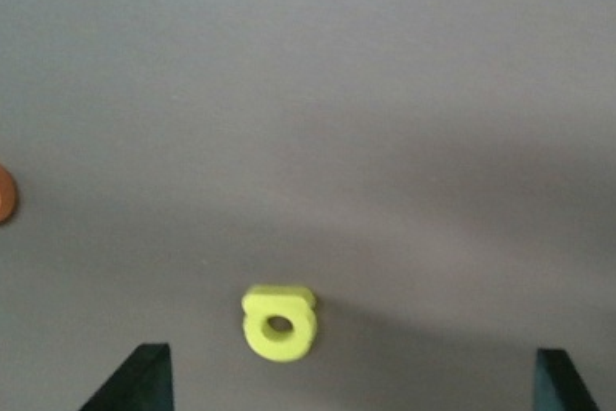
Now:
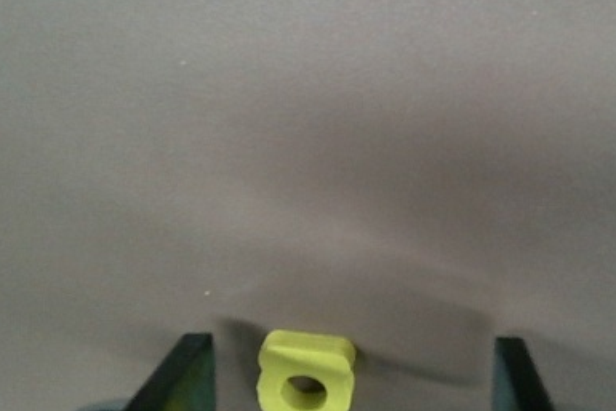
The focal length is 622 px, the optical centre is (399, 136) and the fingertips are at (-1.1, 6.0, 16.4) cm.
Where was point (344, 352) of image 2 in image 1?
[306, 297]
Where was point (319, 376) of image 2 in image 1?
[289, 316]
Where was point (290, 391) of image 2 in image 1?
[268, 328]
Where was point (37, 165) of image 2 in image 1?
[82, 179]
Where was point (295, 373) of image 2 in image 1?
[271, 314]
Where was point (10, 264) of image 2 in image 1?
[65, 252]
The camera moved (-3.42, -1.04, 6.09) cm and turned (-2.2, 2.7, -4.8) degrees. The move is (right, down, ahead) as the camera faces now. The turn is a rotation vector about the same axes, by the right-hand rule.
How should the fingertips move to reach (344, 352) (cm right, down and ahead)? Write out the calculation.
Match in image 1: (306, 297)
Lens distortion: small
Corrected for the turn = (306, 297) rotated by (2.2, -2.7, 4.8) degrees = (265, 264)
Shift in y = 264 − 352 = -88 px
Pixels from centre = 264 − 136 = 128 px
Depth = (focal length × move down − pixels from centre × move ahead) / shift = (622 × (-1.04) − 128 × 6.09) / (-88) = (-646.88 − 779.52) / (-88) = -1426.4 / (-88) = 16.2 cm
Right of the camera = (x − centre x) × depth / focal length = (344 − 399) × 16.2 / 622 = -1.4 cm
Down from the camera = (y − centre y) × depth / focal length = (352 − 136) × 16.2 / 622 = 5.6 cm
Offset = (right, down, depth) − fingertips = (-1.4, 5.6, 16.2) − (-1.1, 6.0, 16.4) = (-0.3, -0.4, -0.2) cm
If I closed now, would that point be between the fingertips? yes
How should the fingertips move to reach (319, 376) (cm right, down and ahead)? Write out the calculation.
Match in image 1: (289, 316)
Lens distortion: small
Corrected for the turn = (289, 316) rotated by (2.2, -2.7, 4.8) degrees = (246, 281)
Shift in y = 281 − 376 = -95 px
Pixels from centre = 281 − 136 = 145 px
Depth = (focal length × move down − pixels from centre × move ahead) / shift = (622 × (-1.04) − 145 × 6.09) / (-95) = (-646.88 − 883.05) / (-95) = -1529.93 / (-95) = 16.1 cm
Right of the camera = (x − centre x) × depth / focal length = (319 − 399) × 16.1 / 622 = -2.1 cm
Down from the camera = (y − centre y) × depth / focal length = (376 − 136) × 16.1 / 622 = 6.2 cm
Offset = (right, down, depth) − fingertips = (-2.1, 6.2, 16.1) − (-1.1, 6.0, 16.4) = (-1.0, 0.2, -0.3) cm
If I closed now, would that point be between the fingertips? yes
